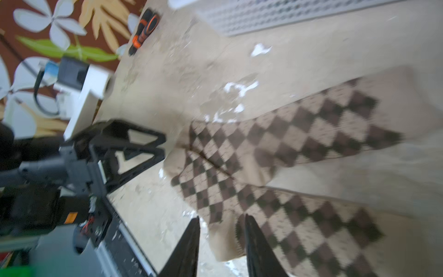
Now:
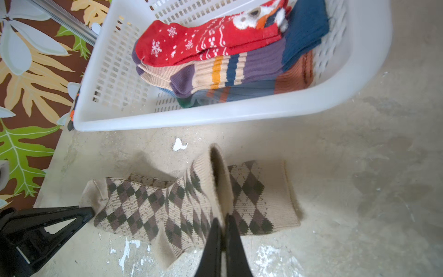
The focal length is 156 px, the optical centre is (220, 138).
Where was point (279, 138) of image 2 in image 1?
[403, 23]
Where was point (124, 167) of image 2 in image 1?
[191, 79]
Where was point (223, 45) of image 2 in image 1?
out of view
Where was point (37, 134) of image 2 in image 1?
[100, 58]
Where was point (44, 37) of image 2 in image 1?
out of view
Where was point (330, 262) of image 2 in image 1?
out of view
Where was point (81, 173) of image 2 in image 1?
[143, 89]
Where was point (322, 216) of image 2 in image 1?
out of view
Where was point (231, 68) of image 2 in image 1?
out of view
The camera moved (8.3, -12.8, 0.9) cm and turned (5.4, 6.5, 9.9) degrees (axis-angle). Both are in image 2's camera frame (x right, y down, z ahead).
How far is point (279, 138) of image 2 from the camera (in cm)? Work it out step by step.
In image 1: (403, 23)
Lens distortion: small, but non-square pixels can throw off triangulation
Depth by eye ≈ 18.9 cm
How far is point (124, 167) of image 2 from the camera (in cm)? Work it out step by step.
In image 1: (191, 79)
Lens distortion: small, but non-square pixels can throw off triangulation
Depth by eye ≈ 32.1 cm
